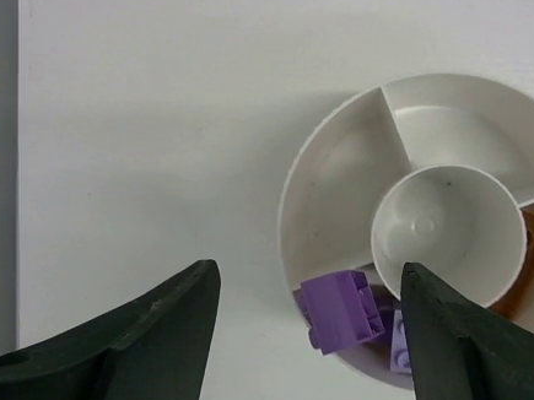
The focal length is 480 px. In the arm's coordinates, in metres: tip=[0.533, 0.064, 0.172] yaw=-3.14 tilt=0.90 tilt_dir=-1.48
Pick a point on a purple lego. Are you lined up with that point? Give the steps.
Purple lego: pixel (338, 306)
Spot straight below the gripper: (342, 245)
Offset right in the image ≈ 0.006 m
Offset up in the image ≈ -0.020 m
Image right, in the arm's axes = (cos(yaw), sin(yaw)) = (cos(-3.14), sin(-3.14)) = (-1.000, -0.002)
Image up, in the arm's axes = (-sin(yaw), cos(yaw)) = (0.002, -1.000)
Move = offset right × image right + offset up × image up = 0.006 × (-1.000, -0.002) + (-0.020) × (0.002, -1.000) = (-0.006, 0.020) m
New position = tip + move = (0.533, 0.064) + (-0.006, 0.020) = (0.527, 0.084) m
Length of the move = √((-0.006)² + 0.020²) = 0.021 m
Lined up (within 0.02 m)? 0.021 ≥ 0.02, so no
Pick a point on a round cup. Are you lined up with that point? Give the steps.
Round cup: pixel (452, 220)
Spot straight below the gripper: (342, 245)
Offset right in the image ≈ 0.065 m
Offset up in the image ≈ 0.016 m
Image right, in the arm's axes = (cos(yaw), sin(yaw)) = (cos(-3.14), sin(-3.14)) = (-1.000, -0.002)
Image up, in the arm's axes = (-sin(yaw), cos(yaw)) = (0.002, -1.000)
Move = offset right × image right + offset up × image up = 0.065 × (-1.000, -0.002) + 0.016 × (0.002, -1.000) = (-0.065, -0.016) m
New position = tip + move = (0.533, 0.064) + (-0.065, -0.016) = (0.468, 0.048) m
Length of the move = √((-0.065)² + (-0.016)²) = 0.067 m
Lined up (within 0.02 m)? 0.067 ≥ 0.02, so no
